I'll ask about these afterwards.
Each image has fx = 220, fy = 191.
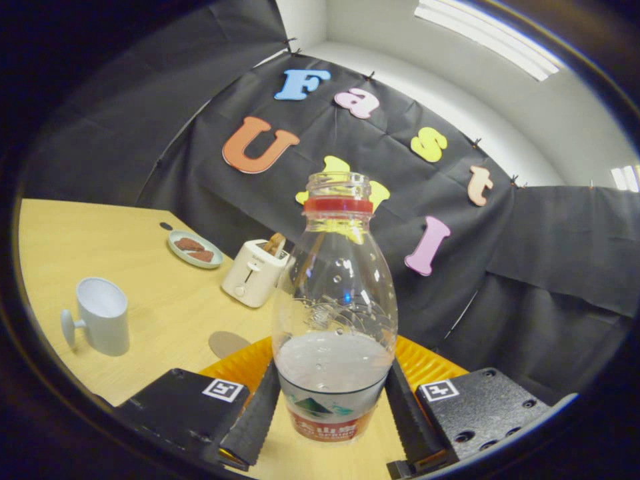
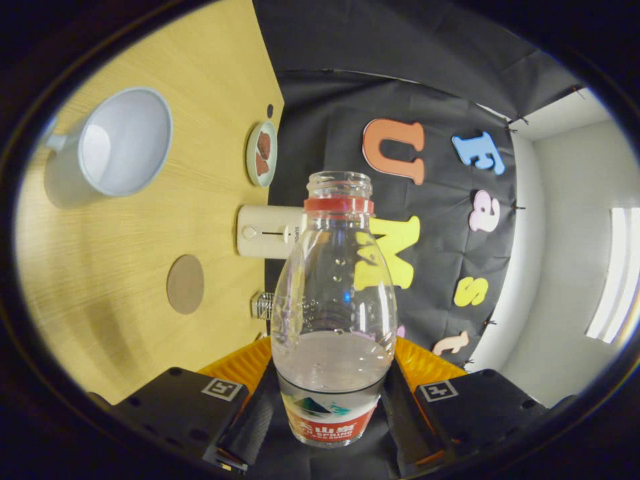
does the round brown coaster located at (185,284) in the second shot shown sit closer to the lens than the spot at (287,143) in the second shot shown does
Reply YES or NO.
YES
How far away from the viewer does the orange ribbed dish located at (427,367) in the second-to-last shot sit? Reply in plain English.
It's 80 millimetres away.
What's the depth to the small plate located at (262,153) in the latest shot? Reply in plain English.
It's roughly 555 millimetres from the lens.
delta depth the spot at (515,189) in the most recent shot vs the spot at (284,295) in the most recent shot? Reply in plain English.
Just about 833 millimetres.
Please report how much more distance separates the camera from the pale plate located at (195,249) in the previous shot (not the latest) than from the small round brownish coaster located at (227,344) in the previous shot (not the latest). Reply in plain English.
315 millimetres farther.
